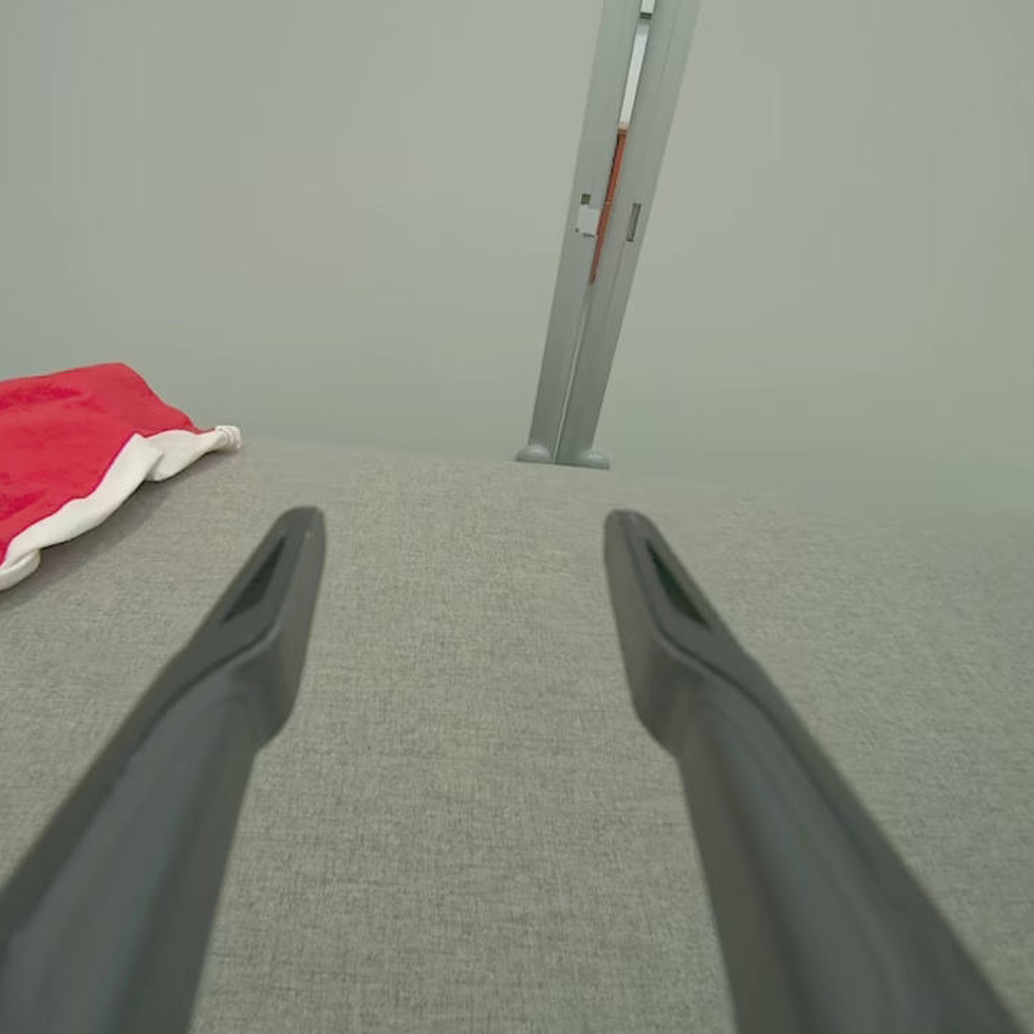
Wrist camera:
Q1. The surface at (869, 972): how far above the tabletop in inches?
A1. 6.0

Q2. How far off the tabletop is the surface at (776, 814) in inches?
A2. 6.0

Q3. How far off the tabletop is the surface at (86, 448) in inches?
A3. 1.0

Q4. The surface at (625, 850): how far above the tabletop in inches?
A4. 0.0

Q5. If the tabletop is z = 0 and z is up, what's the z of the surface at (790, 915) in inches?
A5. 5.9

